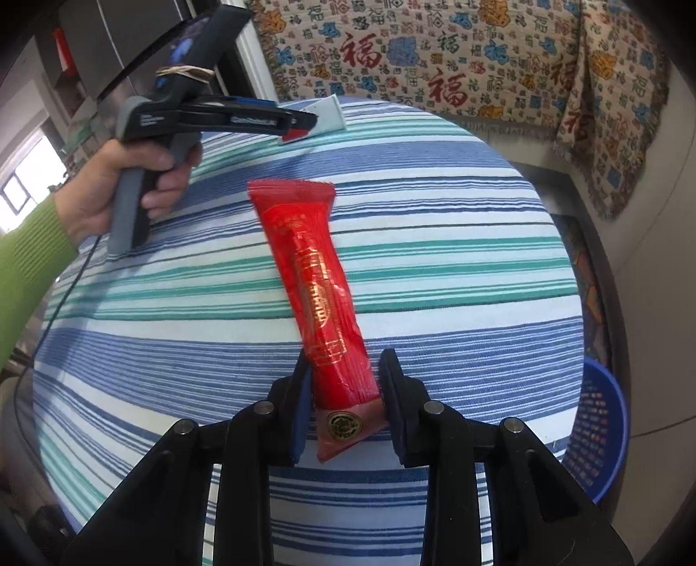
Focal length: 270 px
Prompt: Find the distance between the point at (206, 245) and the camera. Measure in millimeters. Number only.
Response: 207

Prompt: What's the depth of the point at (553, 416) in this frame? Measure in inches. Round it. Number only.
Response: 4

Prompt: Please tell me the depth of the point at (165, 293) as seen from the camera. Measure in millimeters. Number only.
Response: 187

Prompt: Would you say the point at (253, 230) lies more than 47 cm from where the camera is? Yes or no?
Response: No.

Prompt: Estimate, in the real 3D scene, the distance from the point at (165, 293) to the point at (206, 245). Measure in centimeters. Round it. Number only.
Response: 5

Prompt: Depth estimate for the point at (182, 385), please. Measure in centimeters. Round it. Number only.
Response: 14

